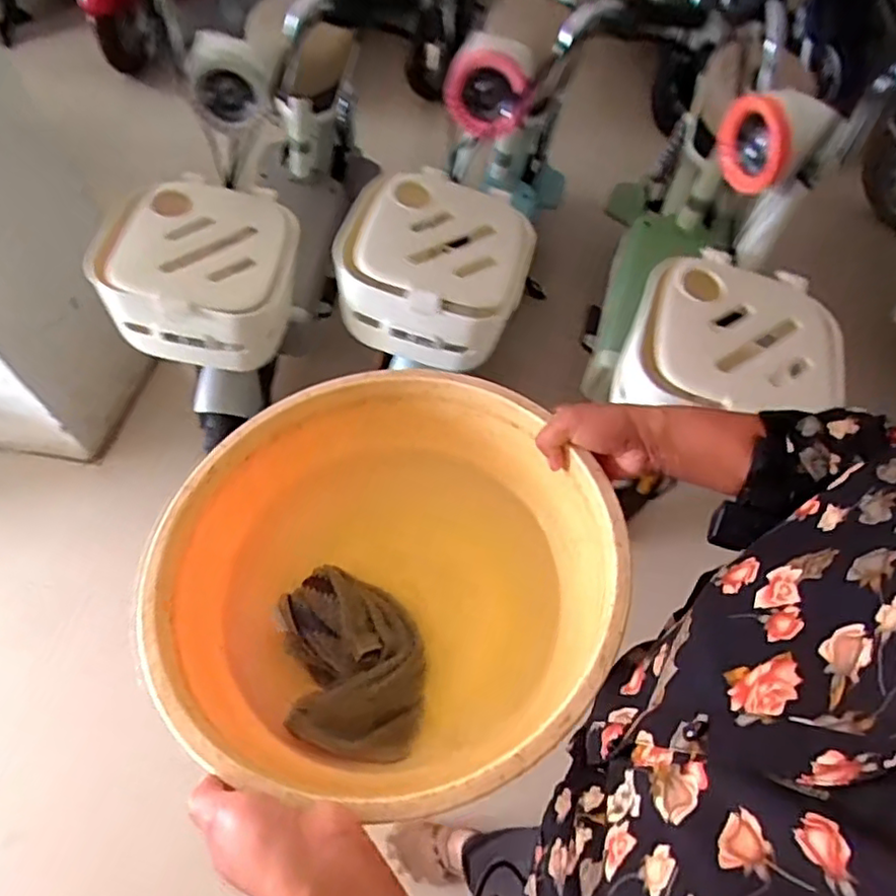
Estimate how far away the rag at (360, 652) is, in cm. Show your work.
Opposite edges: (339, 567), (339, 757)
Actual span: about 16.1 cm
Apparent span = 757 - 567 = 190 px
Focal length: about 640 px
Depth = focal length * actual span / apparent span = 640 * 16.1 / 190 = 54.2 cm
